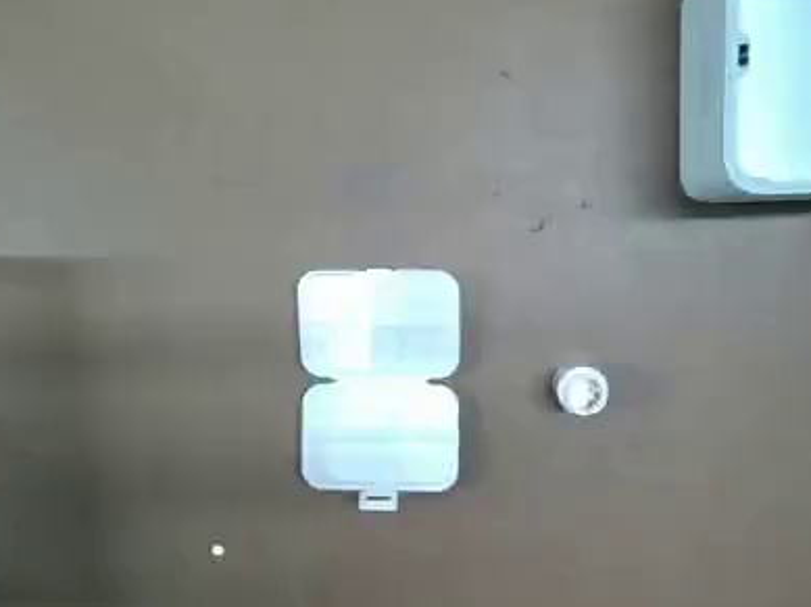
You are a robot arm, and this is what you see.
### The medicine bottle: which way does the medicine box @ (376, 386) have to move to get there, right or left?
right

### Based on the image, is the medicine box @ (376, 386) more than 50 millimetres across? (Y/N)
Y.

